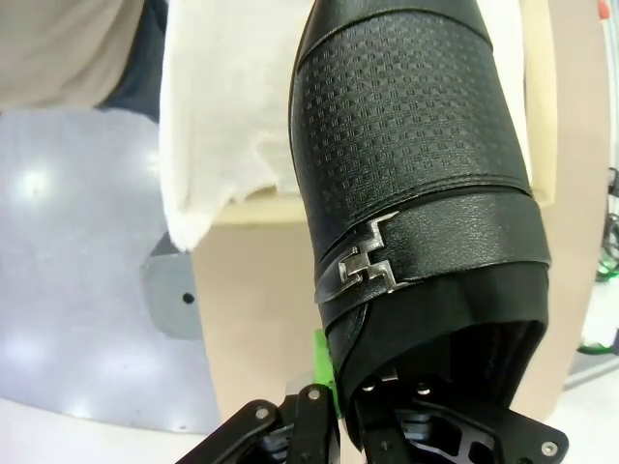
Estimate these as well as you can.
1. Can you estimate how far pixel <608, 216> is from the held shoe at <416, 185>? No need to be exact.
about 721 mm
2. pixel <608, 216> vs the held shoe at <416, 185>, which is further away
pixel <608, 216>
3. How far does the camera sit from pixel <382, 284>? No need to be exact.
about 97 mm
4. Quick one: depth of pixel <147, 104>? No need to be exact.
about 534 mm
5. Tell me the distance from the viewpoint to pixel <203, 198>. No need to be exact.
about 278 mm
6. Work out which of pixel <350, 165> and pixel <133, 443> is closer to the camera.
pixel <350, 165>
